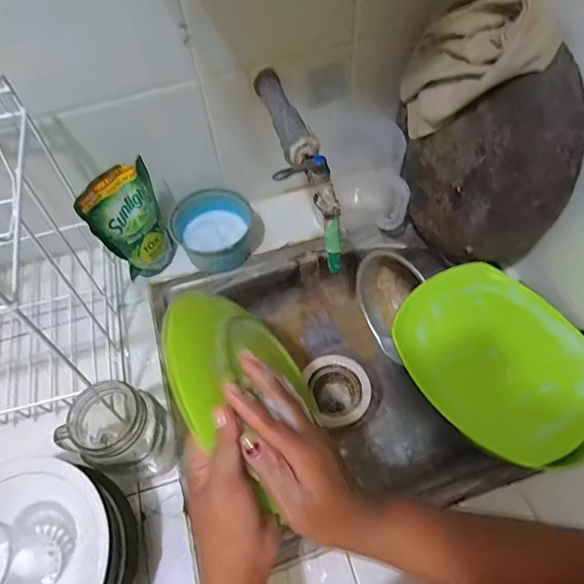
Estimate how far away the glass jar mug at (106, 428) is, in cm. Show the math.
Opposite edges: (53, 435), (174, 435)
Real span ≈ 12.7 cm
Span in pixels = 174 − 53 = 121 px
Focal length ≈ 450 px
Distance from the camera = focal length × real span / span in pixels = 450 × 12.7 / 121 = 47.2 cm
